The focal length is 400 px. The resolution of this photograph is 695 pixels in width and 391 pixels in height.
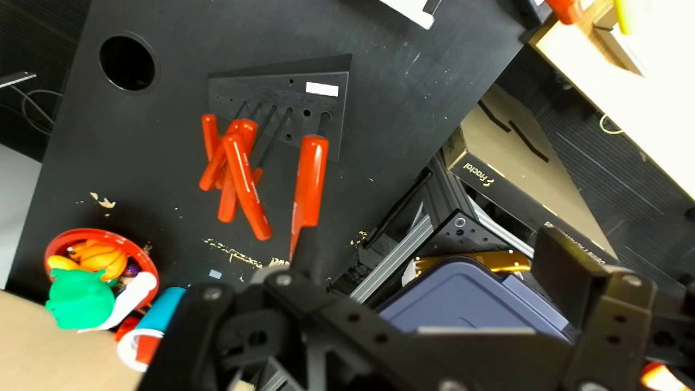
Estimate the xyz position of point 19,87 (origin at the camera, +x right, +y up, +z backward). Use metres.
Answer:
(-1.072, 0.354, -1.294)

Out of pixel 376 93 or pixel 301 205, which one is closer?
pixel 301 205

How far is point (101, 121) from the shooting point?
580 millimetres

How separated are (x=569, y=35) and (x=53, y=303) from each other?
77.8 cm

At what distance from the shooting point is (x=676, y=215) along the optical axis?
1660 mm

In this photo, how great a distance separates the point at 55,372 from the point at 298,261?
79.2cm

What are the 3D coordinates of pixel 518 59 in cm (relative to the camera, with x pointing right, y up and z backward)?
(56.1, 45.7, -133.2)

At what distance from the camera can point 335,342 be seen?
0.087 m

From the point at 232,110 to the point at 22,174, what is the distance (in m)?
1.156

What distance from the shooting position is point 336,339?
8.6 cm

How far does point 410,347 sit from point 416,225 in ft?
1.887

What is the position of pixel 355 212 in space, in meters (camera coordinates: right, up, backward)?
(0.008, -0.026, -0.656)

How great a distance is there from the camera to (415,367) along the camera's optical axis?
0.074 metres

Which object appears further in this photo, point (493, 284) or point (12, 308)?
point (12, 308)

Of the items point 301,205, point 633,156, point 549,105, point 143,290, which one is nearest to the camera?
point 301,205

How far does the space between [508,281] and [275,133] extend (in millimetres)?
382

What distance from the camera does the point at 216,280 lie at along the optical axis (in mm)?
727

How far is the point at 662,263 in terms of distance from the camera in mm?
1784

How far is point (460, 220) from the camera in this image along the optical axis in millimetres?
569

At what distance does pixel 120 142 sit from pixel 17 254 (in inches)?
12.45

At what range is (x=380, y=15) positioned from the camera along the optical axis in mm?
510

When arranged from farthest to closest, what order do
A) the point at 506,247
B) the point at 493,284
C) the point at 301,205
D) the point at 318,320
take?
the point at 506,247 > the point at 493,284 > the point at 301,205 > the point at 318,320

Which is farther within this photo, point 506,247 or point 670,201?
point 670,201
